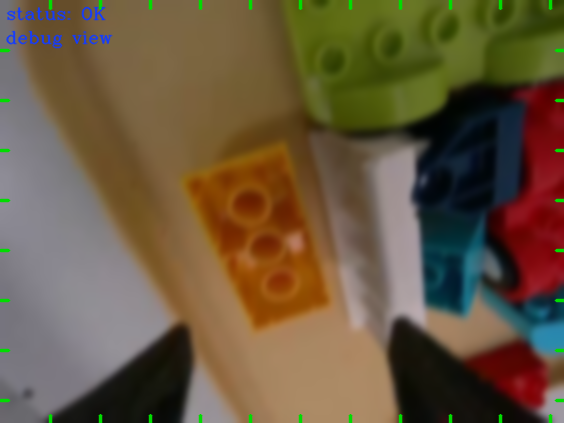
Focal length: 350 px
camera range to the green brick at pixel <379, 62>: 95mm.
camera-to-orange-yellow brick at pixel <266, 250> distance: 121mm.
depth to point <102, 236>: 131mm.
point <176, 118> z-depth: 117mm.
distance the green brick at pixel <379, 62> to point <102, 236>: 115mm.
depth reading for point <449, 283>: 137mm.
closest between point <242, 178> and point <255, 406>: Point <242, 178>.
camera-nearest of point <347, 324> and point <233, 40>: Point <233, 40>.
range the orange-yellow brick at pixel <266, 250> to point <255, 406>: 115mm.
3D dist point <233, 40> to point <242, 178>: 44mm.
